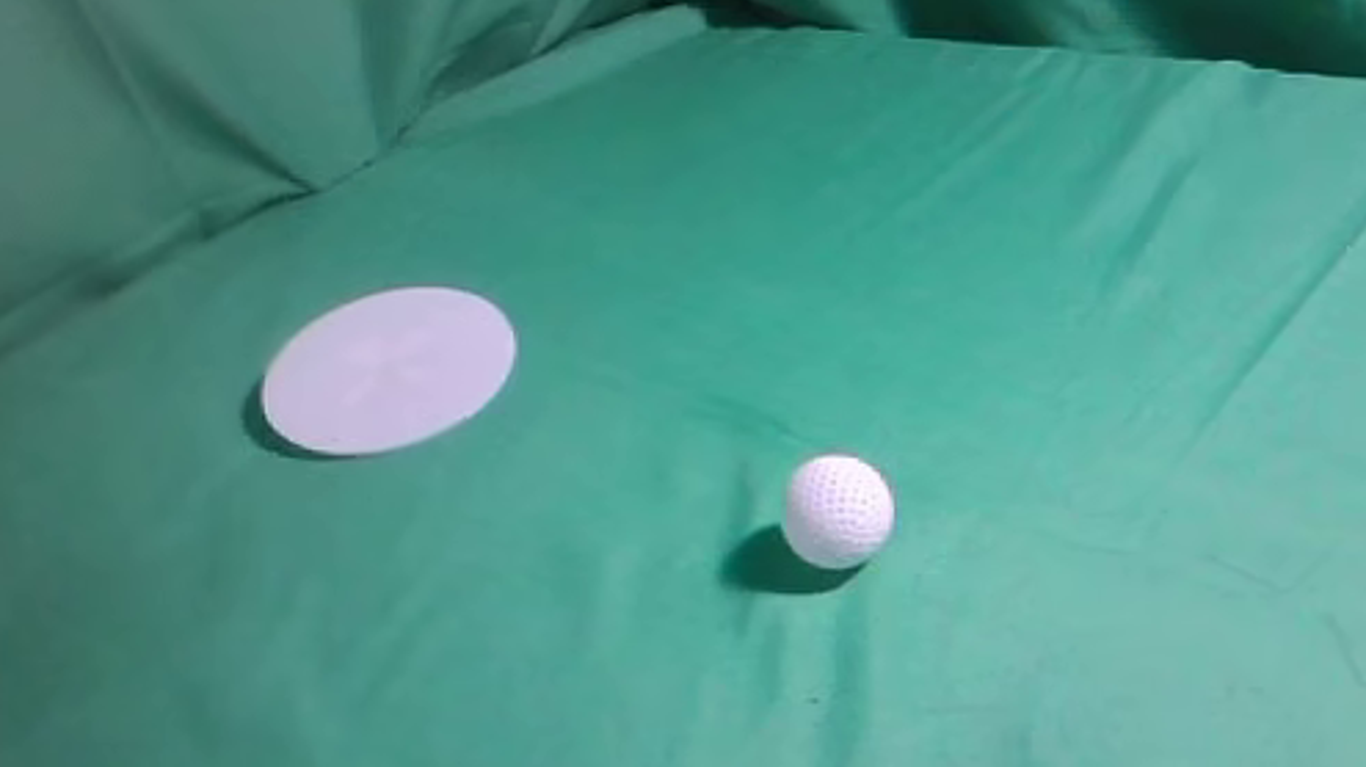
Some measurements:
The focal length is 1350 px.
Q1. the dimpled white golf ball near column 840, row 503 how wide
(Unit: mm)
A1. 37 mm.

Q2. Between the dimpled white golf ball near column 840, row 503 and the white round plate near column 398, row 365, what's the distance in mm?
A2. 290 mm.

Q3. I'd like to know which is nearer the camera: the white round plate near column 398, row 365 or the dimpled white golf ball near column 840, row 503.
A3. The dimpled white golf ball.

